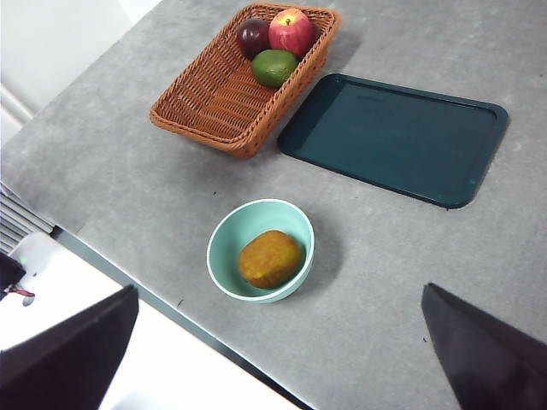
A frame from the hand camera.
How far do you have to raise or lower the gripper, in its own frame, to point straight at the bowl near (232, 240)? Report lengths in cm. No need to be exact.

Move the gripper 13 cm down.

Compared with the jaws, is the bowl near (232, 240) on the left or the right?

Left.

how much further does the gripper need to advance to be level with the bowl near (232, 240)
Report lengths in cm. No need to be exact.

Still 30 cm.

